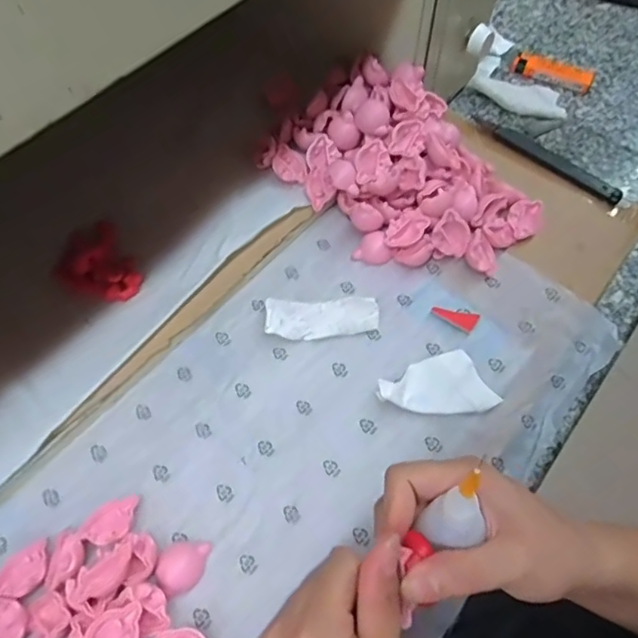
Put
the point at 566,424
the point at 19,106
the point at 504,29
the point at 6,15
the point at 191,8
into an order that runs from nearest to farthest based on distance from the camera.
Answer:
1. the point at 6,15
2. the point at 19,106
3. the point at 191,8
4. the point at 566,424
5. the point at 504,29

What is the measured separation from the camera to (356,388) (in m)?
0.385

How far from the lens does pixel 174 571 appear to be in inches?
12.57

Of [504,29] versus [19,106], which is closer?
[19,106]

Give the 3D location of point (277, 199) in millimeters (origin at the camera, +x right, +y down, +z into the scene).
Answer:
(-34, -98, 439)

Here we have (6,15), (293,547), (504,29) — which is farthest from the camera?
(504,29)

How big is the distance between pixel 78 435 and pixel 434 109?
390 millimetres

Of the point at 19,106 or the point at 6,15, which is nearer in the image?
the point at 6,15

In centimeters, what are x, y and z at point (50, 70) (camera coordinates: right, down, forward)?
(-10.2, -9.5, 20.5)

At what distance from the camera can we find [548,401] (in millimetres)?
381

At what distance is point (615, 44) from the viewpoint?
0.593 metres

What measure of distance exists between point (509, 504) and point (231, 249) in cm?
27.1

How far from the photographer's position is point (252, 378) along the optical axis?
1.269 feet

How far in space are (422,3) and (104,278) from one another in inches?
12.63

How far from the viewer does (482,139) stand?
0.508m

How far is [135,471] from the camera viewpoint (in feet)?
1.175

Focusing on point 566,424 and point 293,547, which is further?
point 566,424

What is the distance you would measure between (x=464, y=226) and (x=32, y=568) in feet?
1.223

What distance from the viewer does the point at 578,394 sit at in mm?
391

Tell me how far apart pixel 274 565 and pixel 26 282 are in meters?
0.288

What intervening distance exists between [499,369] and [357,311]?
0.365 feet

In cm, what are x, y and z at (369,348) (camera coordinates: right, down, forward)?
(3.8, 2.2, 39.9)

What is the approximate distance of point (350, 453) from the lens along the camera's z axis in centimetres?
35.9
